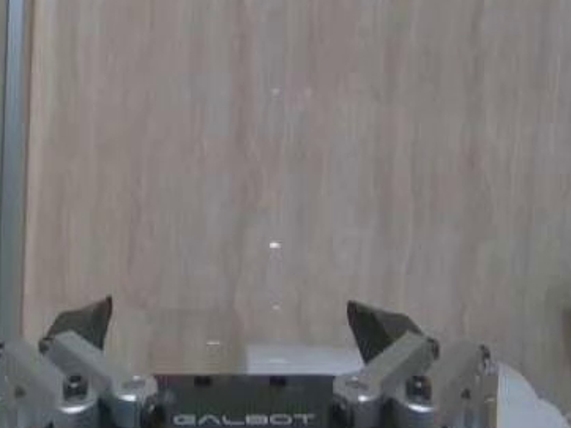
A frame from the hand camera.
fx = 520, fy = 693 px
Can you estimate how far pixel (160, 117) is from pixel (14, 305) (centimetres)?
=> 33.0 cm.
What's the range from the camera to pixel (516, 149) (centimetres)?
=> 90.7 cm.
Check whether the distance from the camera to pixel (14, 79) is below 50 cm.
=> No.
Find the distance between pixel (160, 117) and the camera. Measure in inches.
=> 32.3 in.
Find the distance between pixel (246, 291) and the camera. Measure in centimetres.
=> 86.5 cm.
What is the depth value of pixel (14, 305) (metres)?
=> 0.790 m.
